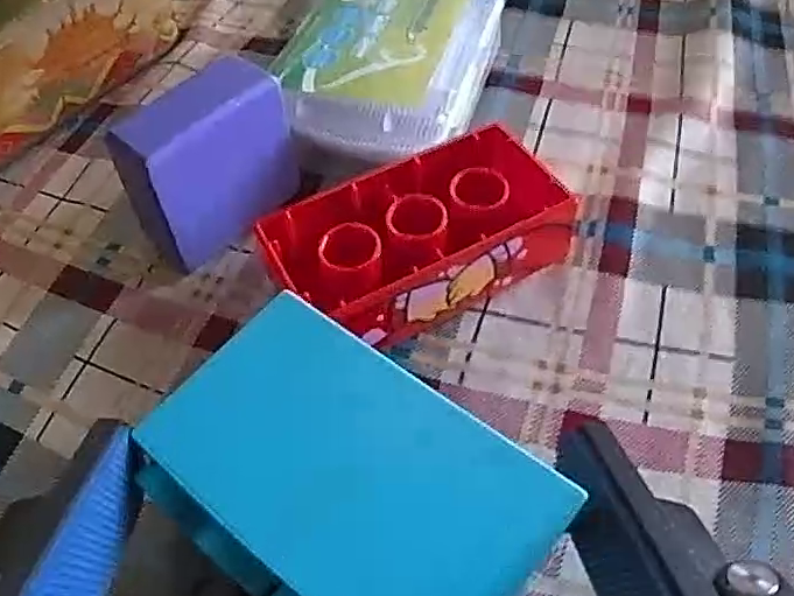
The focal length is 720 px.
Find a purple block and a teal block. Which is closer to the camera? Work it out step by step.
Purple block: pixel (206, 159), depth: about 15.7 cm
Teal block: pixel (400, 521), depth: about 9.6 cm
Depths: 9.6 < 15.7
Answer: teal block
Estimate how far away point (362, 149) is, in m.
0.175
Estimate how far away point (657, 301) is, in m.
0.152
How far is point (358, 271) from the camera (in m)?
0.140
